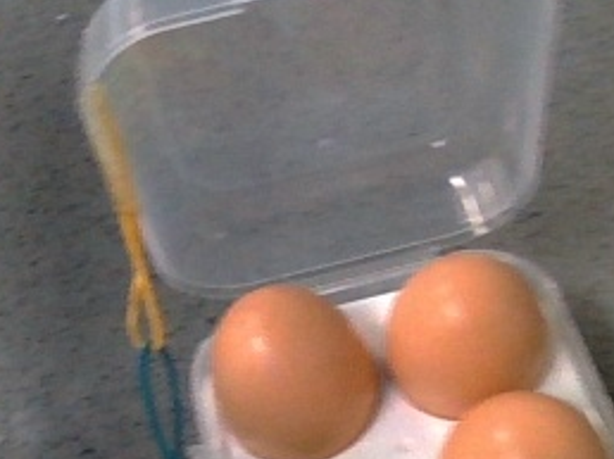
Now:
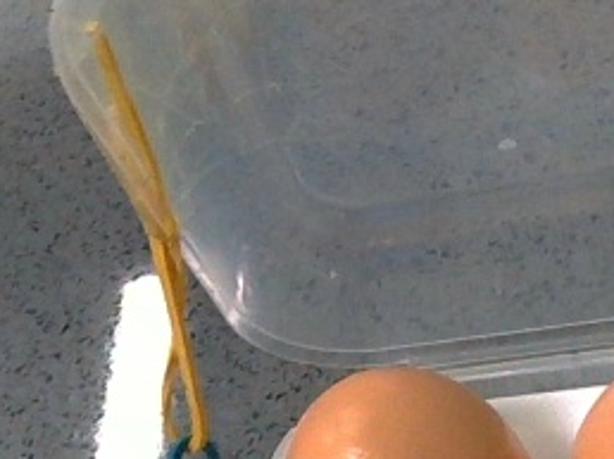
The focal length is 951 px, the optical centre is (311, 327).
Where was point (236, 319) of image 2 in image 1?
[163, 271]
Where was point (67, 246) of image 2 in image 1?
out of view
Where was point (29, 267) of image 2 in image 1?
out of view
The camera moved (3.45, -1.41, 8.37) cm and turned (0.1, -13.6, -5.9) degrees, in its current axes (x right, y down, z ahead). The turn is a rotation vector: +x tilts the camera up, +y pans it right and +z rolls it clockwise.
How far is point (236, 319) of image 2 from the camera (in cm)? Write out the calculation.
Match in image 1: (163, 271)
Lens distortion: small
Without the rotation = (163, 271) rotated by (-0.1, 13.6, 5.9) degrees = (396, 270)
Disparity in x = 396 - 236 = 160 px
Pixels from centre = 396 - 311 = 85 px
Depth = (focal length · move right - pixels from centre · move ahead) / disparity = (951 · 3.45 - 85 · 8.37) / 160 = (3280.95 - 711.45) / 160 = 2569.5 / 160 = 16.1 cm
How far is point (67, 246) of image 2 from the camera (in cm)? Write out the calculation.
Match in image 1: out of view, so can't triangulate
Depth by eye ≈ 27.9 cm
